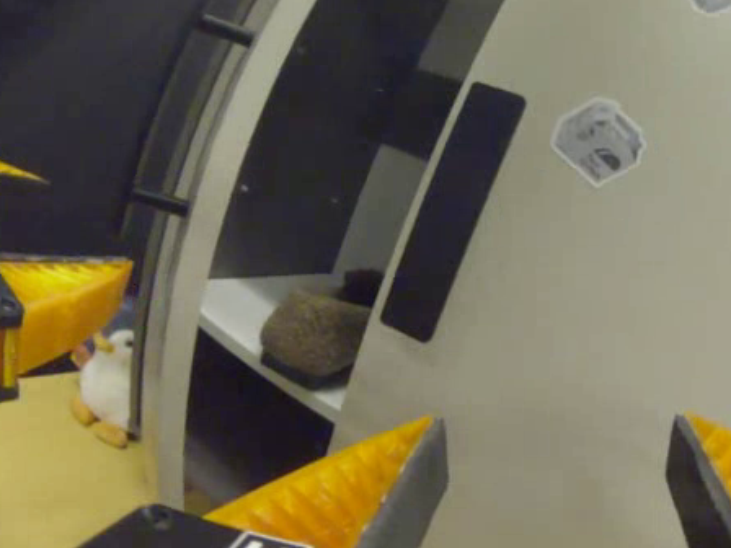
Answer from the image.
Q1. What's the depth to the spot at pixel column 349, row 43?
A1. 20.6 inches

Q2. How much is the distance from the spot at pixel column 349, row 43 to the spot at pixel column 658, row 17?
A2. 15.3 inches

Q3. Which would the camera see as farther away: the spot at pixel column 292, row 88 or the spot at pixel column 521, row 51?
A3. the spot at pixel column 292, row 88

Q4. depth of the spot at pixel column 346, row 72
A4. 21.5 inches

